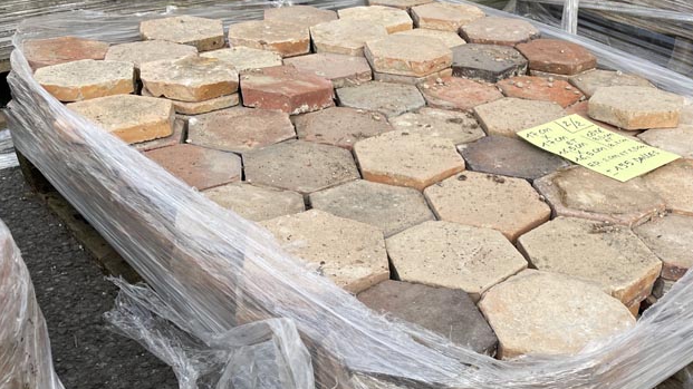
Measured point to point, the pallet of stacked tile at (417, 205) and the handwritten note at (597, 147) are 1.0 ft apart.
Between the handwritten note at (597, 147) and the hexagonal terracotta tile at (550, 314), the lens is nearest to the hexagonal terracotta tile.
Tip to tip, the hexagonal terracotta tile at (550, 314) measures about 0.6 ft.
